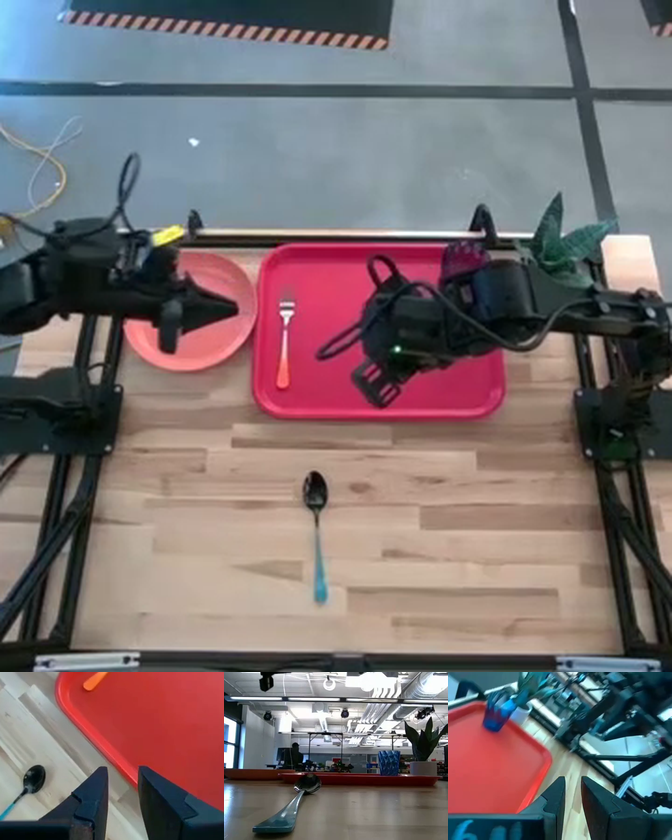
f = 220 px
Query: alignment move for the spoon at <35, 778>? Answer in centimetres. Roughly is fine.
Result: 13 to the left and 15 down
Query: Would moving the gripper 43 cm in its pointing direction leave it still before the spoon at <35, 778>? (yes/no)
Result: No
